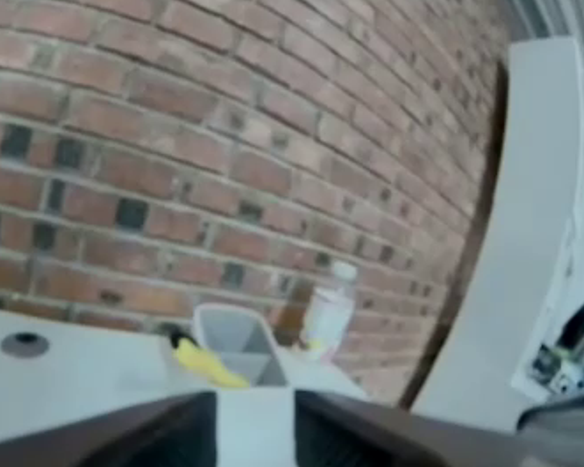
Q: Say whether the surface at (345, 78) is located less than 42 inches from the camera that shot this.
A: Yes
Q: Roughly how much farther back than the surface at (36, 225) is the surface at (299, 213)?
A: ~8.4 inches
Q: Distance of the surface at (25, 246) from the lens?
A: ~9.7 inches
